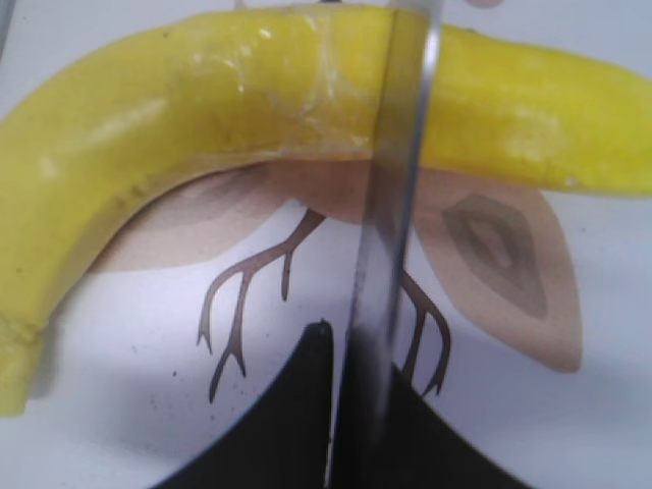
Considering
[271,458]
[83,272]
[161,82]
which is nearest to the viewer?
[271,458]

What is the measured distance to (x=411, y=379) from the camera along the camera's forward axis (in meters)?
0.133

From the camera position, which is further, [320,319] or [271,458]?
[320,319]

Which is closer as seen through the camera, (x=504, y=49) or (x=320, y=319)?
(x=504, y=49)

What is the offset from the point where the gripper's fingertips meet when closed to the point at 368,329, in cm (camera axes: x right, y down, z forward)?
(0.8, -0.7, 0.8)

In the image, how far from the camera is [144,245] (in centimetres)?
12.9

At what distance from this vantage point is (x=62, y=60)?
13.2 centimetres

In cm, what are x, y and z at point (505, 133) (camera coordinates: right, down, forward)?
(3.6, -2.0, 10.2)

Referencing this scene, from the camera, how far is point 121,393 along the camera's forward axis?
5.07 inches

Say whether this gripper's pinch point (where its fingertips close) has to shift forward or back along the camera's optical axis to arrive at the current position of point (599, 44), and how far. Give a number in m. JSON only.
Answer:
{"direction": "forward", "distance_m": 0.019}

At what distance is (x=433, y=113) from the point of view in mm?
102

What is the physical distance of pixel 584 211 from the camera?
0.446 feet

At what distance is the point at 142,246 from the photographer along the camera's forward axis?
12.9 cm

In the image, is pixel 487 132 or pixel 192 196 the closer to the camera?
pixel 487 132

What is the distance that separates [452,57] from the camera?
0.100 m

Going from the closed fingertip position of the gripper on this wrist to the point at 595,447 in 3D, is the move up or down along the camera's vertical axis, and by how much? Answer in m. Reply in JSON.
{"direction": "down", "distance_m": 0.026}

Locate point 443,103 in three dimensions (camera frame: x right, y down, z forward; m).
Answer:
(0.023, -0.025, 0.100)

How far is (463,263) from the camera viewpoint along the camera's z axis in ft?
0.438

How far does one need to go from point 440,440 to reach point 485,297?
0.068m

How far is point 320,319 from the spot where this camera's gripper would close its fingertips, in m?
0.015

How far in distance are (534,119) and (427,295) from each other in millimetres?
53

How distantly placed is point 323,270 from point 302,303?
0.010 m

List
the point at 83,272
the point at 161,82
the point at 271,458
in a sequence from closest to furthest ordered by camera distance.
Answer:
1. the point at 271,458
2. the point at 161,82
3. the point at 83,272

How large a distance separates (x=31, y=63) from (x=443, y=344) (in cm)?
13.1

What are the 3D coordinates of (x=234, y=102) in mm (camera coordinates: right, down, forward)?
(-19, -25, 99)

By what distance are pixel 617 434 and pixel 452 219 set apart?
0.240ft

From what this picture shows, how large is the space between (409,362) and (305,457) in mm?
70
